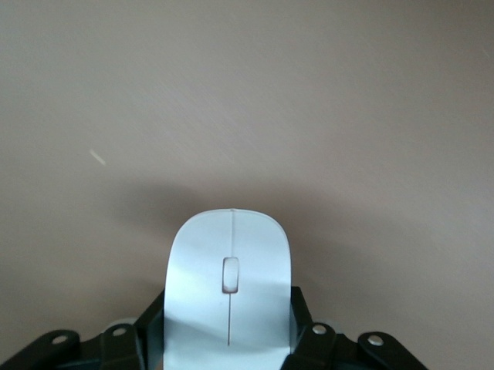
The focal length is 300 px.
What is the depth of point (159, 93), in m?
0.188
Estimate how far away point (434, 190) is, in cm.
19.9
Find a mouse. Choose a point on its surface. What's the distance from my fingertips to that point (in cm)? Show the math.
Where the fingertips would meet: pixel (230, 301), depth ≈ 16.4 cm
Mouse: pixel (228, 281), depth ≈ 13.8 cm
Ahead = object depth - fingertip depth = 13.8 - 16.4 = -2.6 cm
Right of the fingertips ≈ 0.1 cm
Down from the fingertips ≈ -1.9 cm
Total distance = sqrt(ahead^2 + right^2 + down^2) = sqrt((-2.6)^2 + 0.1^2 + (-1.9)^2) = 3.2 cm
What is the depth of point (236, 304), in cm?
13.6
